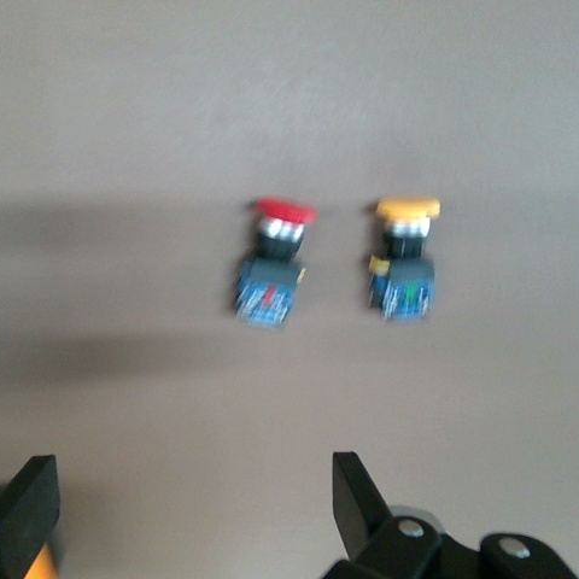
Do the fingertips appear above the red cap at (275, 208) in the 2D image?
no

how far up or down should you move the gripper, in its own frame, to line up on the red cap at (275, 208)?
up 95 millimeters

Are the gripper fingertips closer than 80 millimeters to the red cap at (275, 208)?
no

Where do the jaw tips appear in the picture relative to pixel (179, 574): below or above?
above

